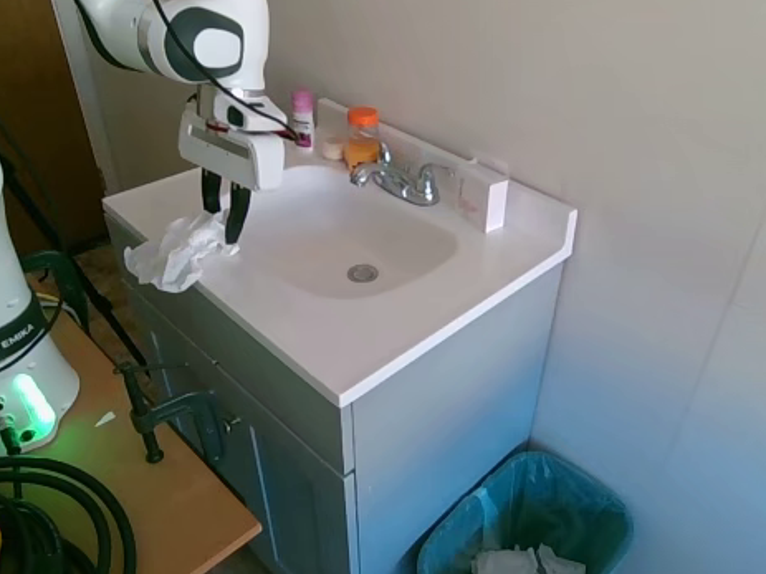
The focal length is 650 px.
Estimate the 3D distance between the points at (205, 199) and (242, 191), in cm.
8.6
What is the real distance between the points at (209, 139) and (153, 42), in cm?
18.3
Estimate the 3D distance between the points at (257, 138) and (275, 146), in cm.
2.8
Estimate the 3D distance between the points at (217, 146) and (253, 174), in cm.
8.7
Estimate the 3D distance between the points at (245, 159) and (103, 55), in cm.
20.9
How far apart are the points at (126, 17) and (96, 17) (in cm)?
4.3
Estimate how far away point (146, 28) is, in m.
0.744
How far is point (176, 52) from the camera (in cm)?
74.1
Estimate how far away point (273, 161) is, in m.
0.856
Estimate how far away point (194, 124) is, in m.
0.926
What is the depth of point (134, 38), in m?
0.757
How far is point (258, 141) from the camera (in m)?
0.836
